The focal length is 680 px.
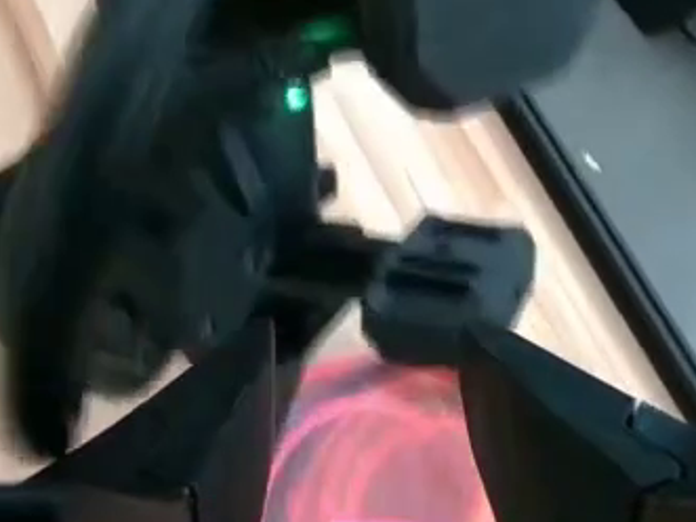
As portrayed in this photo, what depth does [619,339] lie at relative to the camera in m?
0.463

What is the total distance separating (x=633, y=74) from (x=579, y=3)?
2.337 m

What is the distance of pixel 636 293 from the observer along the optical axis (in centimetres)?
47.2

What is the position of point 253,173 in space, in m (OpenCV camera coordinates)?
(-0.025, -0.023, 0.180)

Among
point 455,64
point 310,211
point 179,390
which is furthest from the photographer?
point 310,211

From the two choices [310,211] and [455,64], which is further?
[310,211]

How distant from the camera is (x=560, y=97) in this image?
200.7 cm

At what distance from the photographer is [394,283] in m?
0.178

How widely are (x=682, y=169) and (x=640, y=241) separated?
1.294 feet

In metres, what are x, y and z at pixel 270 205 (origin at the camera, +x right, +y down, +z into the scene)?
(-0.022, -0.016, 0.188)

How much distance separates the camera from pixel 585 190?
19.26 inches

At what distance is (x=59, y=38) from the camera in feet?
1.220

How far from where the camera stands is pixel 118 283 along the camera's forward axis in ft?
0.467

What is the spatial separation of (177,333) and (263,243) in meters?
0.039

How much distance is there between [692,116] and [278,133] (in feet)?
7.948

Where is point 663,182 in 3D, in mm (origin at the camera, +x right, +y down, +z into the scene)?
(931, -235, 2046)

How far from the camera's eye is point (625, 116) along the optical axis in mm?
2105

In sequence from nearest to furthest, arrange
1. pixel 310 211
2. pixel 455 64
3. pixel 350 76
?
pixel 455 64 → pixel 310 211 → pixel 350 76

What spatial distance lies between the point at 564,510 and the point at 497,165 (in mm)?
425

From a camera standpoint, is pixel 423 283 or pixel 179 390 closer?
pixel 179 390

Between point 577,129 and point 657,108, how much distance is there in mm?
408

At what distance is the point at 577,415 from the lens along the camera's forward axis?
75 millimetres

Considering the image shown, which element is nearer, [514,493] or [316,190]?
[514,493]
